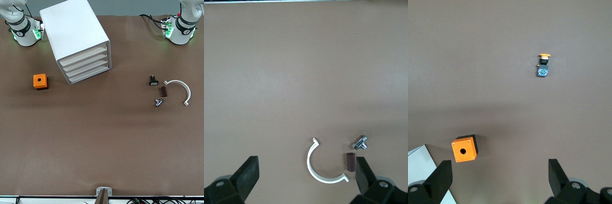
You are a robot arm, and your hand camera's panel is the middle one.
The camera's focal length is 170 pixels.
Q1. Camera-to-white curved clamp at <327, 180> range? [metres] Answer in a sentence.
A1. The range from the camera to the white curved clamp at <327, 180> is 0.594 m.

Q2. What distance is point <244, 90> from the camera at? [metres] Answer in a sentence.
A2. The estimated depth of point <244, 90> from the camera is 0.613 m.

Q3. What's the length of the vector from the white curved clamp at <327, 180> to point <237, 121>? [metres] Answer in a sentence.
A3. From the white curved clamp at <327, 180> to point <237, 121> it is 0.394 m.

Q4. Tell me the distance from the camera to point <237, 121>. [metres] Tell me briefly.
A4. Point <237, 121> is at a depth of 0.621 m.

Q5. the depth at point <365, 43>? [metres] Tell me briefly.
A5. Judging by eye, point <365, 43> is 0.573 m from the camera.

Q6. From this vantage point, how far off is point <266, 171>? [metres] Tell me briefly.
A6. The depth at point <266, 171> is 0.622 m.

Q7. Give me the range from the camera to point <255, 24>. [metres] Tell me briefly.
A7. Point <255, 24> has a depth from the camera of 0.597 m.

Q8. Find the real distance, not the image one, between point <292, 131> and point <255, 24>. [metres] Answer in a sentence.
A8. In the real scene, point <292, 131> and point <255, 24> are separated by 0.404 m, point to point.

